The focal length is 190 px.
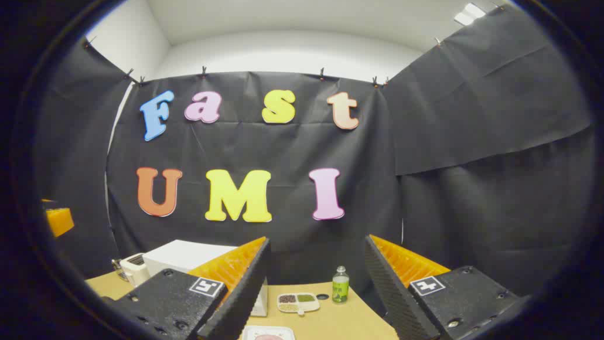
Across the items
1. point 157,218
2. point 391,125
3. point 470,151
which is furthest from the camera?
point 391,125

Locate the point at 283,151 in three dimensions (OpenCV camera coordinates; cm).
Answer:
(-10.3, -11.8, 105.5)

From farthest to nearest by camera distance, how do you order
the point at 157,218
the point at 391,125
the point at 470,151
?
the point at 391,125 → the point at 157,218 → the point at 470,151

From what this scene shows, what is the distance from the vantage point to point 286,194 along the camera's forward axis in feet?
3.274

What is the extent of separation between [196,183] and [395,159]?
3.837 feet

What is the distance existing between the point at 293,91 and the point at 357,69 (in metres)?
0.636

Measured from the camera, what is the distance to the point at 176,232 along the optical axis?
2.718ft

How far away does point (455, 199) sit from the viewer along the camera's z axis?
613 millimetres

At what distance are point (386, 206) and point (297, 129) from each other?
0.749m

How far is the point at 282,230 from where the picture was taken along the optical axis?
954mm

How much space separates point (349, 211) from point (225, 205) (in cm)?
69.0

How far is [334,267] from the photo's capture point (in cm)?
94.2

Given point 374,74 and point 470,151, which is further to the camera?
point 374,74

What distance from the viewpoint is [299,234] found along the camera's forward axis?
95.8cm

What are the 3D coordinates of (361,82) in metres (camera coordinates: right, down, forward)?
(0.432, -0.729, 1.205)

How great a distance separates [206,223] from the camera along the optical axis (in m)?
0.894

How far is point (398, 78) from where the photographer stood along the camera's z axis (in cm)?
100.7

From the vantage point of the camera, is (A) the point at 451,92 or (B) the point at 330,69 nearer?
(A) the point at 451,92

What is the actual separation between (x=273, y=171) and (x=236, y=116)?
16.87 inches

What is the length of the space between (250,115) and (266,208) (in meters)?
0.606

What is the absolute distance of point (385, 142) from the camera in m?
1.095

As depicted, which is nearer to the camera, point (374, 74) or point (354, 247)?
point (354, 247)

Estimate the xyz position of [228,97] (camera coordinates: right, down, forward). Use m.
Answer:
(-0.458, -0.499, 1.014)
